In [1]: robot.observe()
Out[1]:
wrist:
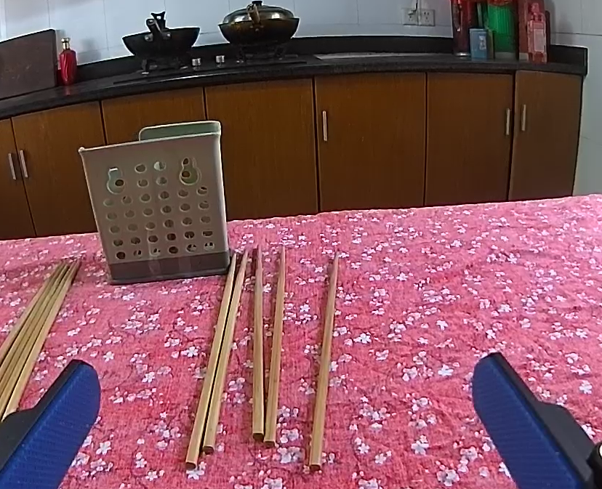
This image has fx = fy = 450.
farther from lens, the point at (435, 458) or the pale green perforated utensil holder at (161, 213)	pale green perforated utensil holder at (161, 213)
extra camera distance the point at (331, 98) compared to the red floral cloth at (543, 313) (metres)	1.15
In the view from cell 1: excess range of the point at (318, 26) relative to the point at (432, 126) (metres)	0.32
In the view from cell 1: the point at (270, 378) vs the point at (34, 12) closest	point at (270, 378)
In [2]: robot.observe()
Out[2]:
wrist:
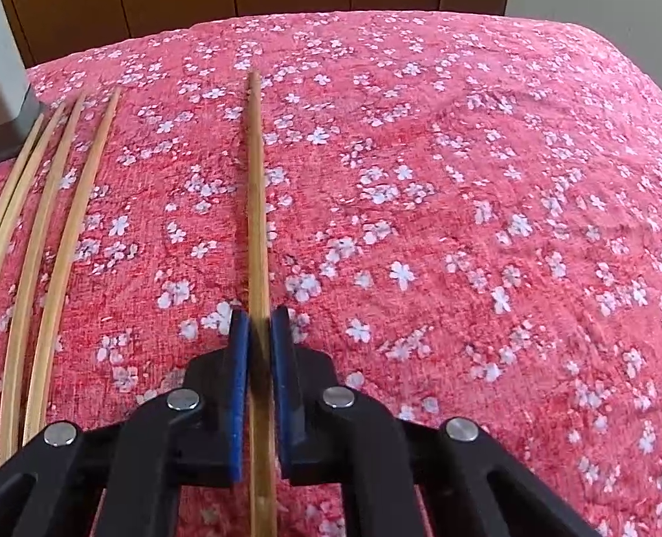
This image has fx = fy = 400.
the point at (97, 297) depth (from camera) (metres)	0.13
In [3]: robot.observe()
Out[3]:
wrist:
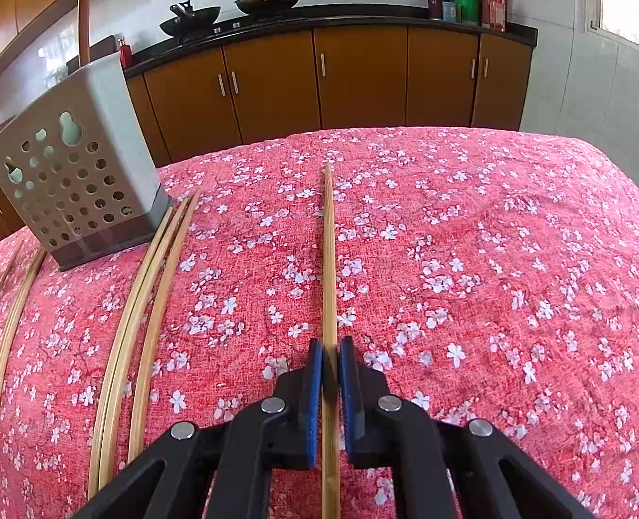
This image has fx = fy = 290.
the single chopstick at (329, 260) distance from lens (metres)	0.16
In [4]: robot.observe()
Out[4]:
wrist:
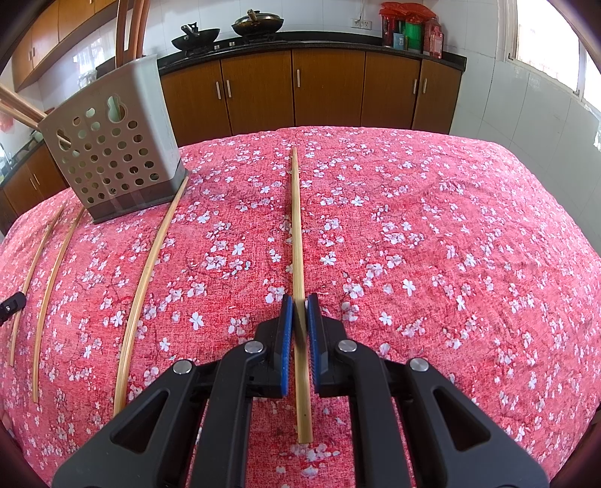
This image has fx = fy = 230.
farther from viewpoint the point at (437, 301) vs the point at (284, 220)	point at (284, 220)
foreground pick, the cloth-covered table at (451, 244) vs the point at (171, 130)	cloth-covered table at (451, 244)
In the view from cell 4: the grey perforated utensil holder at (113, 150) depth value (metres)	0.14
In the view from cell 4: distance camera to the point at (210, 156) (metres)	0.25
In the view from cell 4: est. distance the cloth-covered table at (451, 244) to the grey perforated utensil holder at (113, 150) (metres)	0.29
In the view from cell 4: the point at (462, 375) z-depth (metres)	0.09
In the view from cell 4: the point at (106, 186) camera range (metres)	0.16
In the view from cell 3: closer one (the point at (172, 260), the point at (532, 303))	point at (532, 303)
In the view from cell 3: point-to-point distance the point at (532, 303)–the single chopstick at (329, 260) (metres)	0.12
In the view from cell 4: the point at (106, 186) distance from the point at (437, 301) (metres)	0.29
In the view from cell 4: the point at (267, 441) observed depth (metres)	0.08
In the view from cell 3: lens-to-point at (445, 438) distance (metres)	0.06
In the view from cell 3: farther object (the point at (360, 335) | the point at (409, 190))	point at (409, 190)
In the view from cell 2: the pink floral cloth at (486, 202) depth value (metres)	0.17
